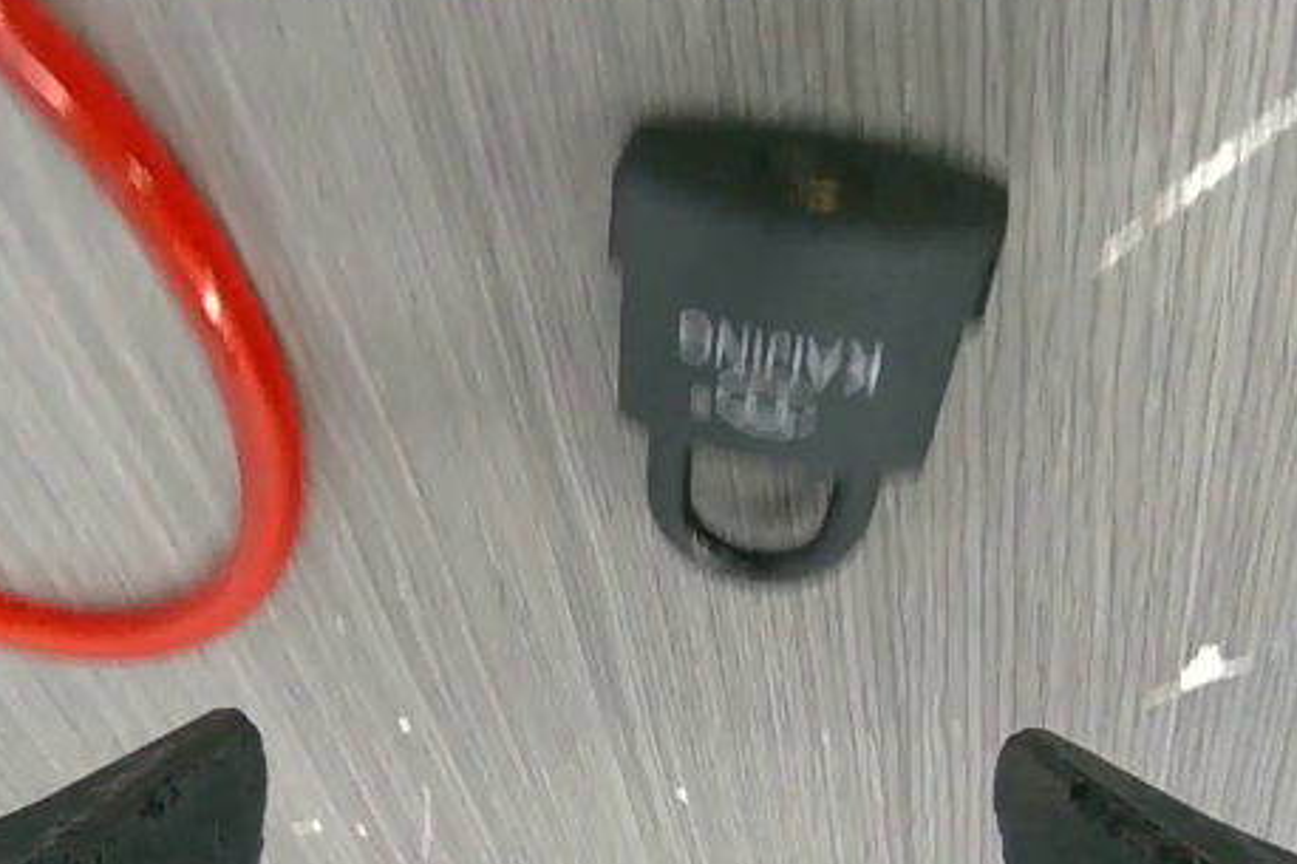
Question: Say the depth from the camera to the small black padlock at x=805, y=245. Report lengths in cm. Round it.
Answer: 17 centimeters

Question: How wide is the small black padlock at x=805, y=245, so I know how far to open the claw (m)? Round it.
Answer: 0.05 meters

